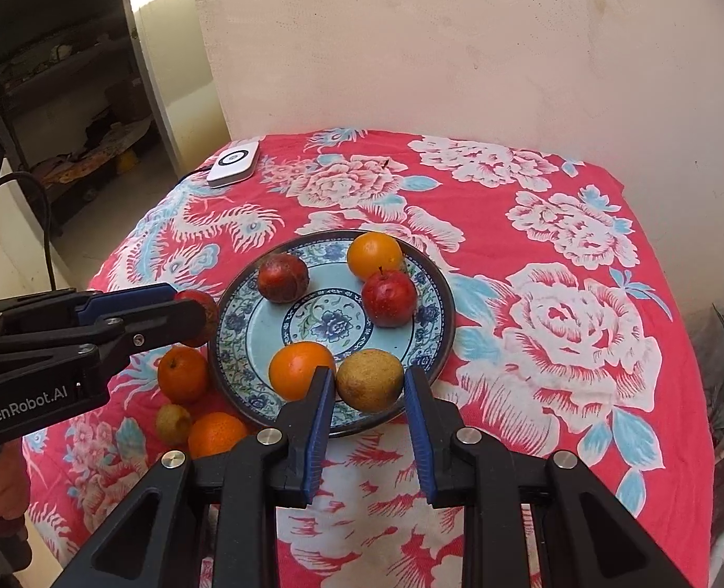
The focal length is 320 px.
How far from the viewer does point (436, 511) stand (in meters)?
0.119

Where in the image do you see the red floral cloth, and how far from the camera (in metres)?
(554, 307), 0.186 metres

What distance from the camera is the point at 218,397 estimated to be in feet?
0.557

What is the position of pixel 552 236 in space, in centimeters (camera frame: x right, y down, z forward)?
(15.8, -4.8, 23.2)

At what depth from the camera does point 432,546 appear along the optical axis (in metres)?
0.109

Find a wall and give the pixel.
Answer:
(476, 45)

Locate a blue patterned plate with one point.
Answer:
(245, 328)

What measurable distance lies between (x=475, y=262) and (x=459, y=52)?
10.44 inches

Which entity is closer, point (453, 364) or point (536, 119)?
point (453, 364)

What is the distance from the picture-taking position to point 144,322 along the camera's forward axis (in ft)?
0.371

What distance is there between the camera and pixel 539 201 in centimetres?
26.7

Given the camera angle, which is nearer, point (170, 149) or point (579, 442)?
point (579, 442)

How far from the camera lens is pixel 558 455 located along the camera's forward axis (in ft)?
0.207

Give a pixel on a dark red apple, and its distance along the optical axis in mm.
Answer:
(389, 298), 170 mm

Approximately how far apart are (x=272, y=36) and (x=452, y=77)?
24.1 centimetres

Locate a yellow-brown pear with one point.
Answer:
(369, 379)

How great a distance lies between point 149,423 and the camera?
0.160m

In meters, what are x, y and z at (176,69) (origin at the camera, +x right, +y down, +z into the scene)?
(-0.868, -1.030, 1.033)

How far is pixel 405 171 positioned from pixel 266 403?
0.861ft

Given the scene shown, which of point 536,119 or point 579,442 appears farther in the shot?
point 536,119

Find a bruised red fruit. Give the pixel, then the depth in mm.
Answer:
(283,277), 191 mm

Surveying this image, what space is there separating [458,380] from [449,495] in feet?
0.339

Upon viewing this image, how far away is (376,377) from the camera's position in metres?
0.117
